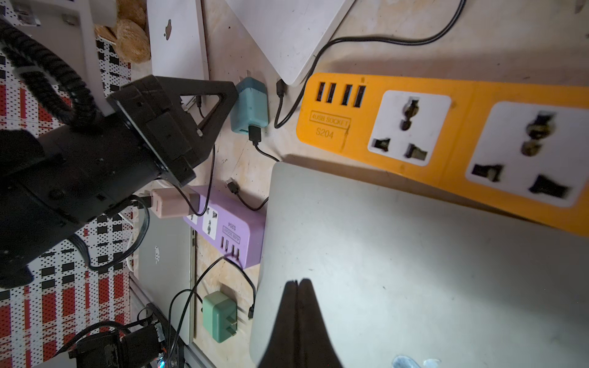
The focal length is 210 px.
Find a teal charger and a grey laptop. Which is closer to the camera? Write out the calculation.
Teal charger: pixel (250, 102), depth ≈ 21.3 cm
Grey laptop: pixel (414, 270), depth ≈ 12.8 cm
Depths: 12.8 < 21.3
Closer to the camera: grey laptop
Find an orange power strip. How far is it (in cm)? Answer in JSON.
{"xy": [382, 105], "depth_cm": 12.5}
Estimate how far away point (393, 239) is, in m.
0.136
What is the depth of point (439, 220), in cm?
12.0
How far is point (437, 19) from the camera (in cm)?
13.1
